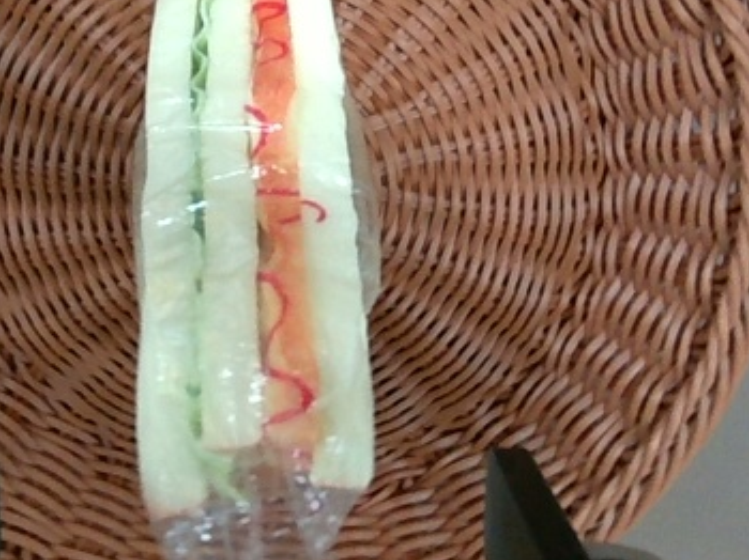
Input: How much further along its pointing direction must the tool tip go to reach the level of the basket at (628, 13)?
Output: 9.2 cm
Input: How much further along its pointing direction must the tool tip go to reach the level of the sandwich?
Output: 2.6 cm
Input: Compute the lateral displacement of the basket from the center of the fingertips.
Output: Right by 10.5 cm
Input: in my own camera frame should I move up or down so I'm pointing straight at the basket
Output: Up
